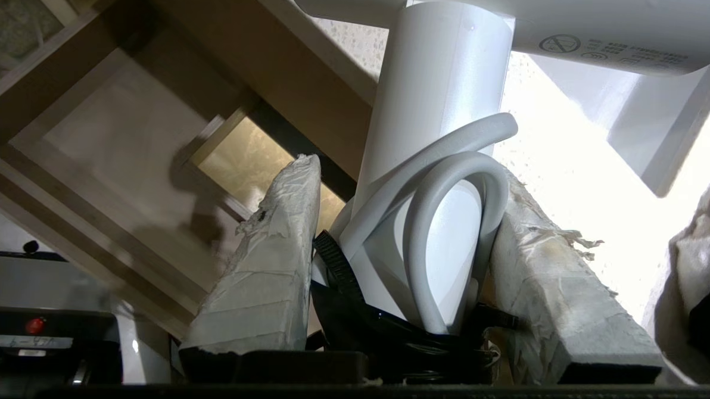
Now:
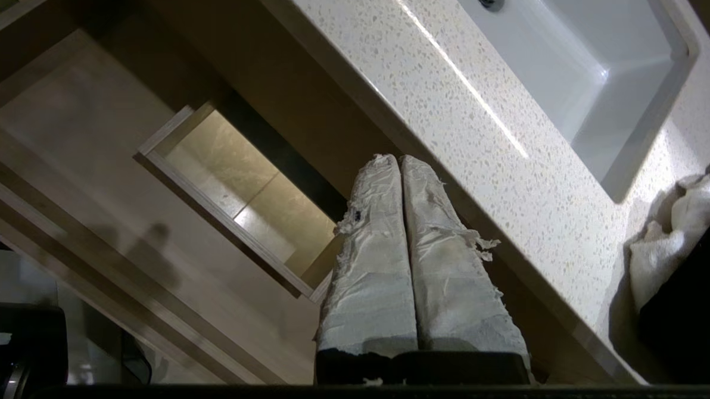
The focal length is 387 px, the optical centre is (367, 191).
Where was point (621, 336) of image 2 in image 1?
[669, 340]
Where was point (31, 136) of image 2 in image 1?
[79, 153]
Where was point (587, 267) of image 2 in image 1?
[627, 267]
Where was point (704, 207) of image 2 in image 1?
out of view
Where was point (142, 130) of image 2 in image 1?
[178, 141]
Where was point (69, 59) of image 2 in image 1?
[109, 77]
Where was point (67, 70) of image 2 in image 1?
[107, 88]
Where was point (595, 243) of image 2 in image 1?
[636, 242]
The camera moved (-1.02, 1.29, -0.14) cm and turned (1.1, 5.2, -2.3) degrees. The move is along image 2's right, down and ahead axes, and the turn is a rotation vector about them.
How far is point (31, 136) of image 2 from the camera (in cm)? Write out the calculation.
Same point in image 1: (79, 153)
Lens distortion: small
With the camera's turn undone = (79, 153) rotated by (-1.1, -5.2, 2.3) degrees = (23, 145)
Parallax in y = 145 - 136 = 9 px, too small to triangulate
Depth ≈ 61.6 cm
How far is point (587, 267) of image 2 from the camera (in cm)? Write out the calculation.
Same point in image 1: (627, 267)
Lens distortion: small
With the camera's turn undone = (627, 267) rotated by (-1.1, -5.2, 2.3) degrees = (577, 280)
Parallax in y = 280 - 267 = 13 px
Pixels from centre = 280 - 191 = 89 px
Depth = (focal length × move down - pixels from centre × move ahead) / parallax = (387 × 1.29 - 89 × (-0.14)) / 13 = (499.23 - (-12.46)) / 13 = 511.69 / 13 = 39.4 cm
